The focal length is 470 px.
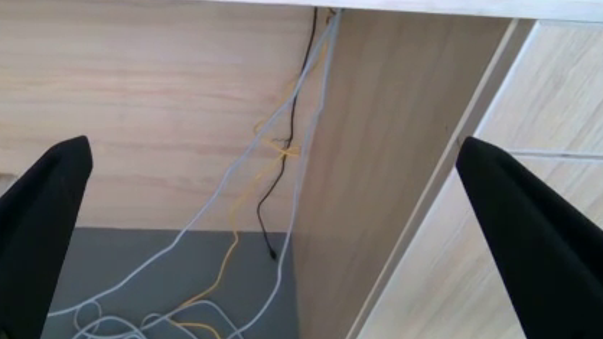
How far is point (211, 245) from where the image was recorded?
1248mm

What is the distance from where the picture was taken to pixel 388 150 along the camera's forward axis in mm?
620

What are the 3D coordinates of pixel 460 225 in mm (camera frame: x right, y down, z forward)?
(165, 59, 530)

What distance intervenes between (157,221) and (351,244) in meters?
0.66

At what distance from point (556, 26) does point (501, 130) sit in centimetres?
9.6

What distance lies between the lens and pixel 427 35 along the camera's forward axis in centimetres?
52.4

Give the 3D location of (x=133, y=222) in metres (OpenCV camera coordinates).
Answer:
(-0.442, 0.141, 1.245)

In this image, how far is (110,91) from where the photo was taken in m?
0.94

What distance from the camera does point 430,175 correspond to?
1.658ft

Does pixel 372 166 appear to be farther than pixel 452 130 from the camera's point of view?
Yes

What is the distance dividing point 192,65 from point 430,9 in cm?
66.4

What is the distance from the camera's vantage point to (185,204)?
120.5 cm

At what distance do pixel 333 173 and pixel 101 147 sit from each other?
0.54 meters

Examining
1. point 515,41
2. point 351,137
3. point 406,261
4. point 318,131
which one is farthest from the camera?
point 318,131

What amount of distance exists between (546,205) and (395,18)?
1.783 ft

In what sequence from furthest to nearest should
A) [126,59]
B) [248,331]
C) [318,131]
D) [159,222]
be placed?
[159,222] → [248,331] → [318,131] → [126,59]

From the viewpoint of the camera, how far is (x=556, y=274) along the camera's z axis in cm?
9.7

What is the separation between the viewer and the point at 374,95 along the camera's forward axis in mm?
685

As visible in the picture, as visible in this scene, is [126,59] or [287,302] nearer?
[126,59]

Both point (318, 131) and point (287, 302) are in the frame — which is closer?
point (318, 131)

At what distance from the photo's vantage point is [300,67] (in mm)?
938

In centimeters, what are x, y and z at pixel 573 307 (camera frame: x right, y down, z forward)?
(4.7, 2.4, 9.2)

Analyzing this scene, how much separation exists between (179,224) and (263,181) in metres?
0.28
